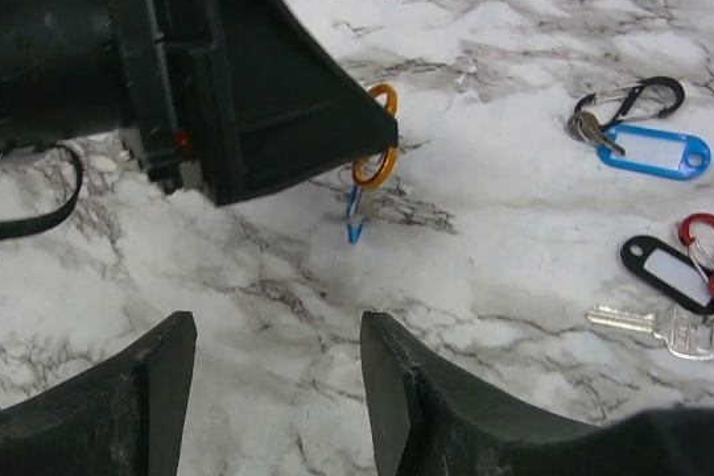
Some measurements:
With x increasing rightward, is the step dx from the image centre to the red clip at (684, 232) positive?
1) yes 2) no
1)
A gripper heading camera-left to come level with the red clip at (684, 232) halts here. Which error is this, stopped short or overshot?
1) overshot 2) stopped short
1)
